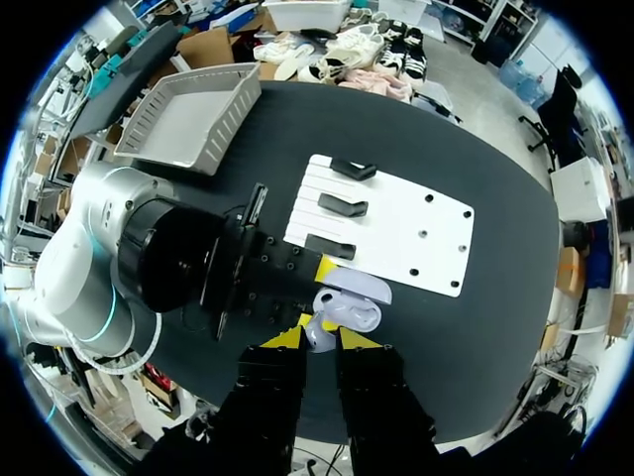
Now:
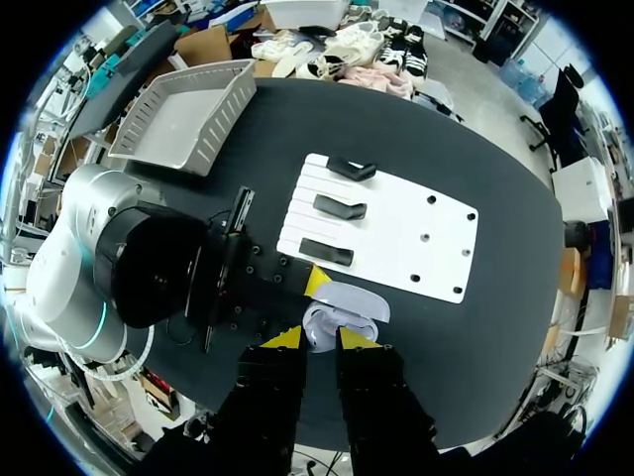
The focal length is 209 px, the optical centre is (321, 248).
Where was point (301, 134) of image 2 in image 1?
[305, 136]
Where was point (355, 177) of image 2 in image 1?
[356, 176]
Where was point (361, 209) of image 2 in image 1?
[362, 207]
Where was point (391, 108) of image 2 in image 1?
[391, 111]
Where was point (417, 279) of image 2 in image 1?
[416, 273]
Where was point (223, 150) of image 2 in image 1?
[229, 150]
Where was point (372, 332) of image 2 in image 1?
[376, 315]
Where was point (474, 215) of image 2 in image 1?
[469, 213]
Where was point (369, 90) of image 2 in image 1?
[370, 94]
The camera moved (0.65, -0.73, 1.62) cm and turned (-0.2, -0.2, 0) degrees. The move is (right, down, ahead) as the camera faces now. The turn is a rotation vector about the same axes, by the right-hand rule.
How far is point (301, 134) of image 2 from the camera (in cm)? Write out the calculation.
Match in image 1: (305, 136)
Lens distortion: too large to triangulate
Depth ≈ 31.0 cm
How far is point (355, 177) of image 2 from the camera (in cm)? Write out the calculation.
Match in image 1: (356, 176)
Lens distortion: small
Without the rotation = (356, 176) rotated by (0.2, 0.2, 0) degrees = (357, 175)
Parallax in x = 357 − 355 = 2 px, too small to triangulate
Depth ≈ 27.5 cm
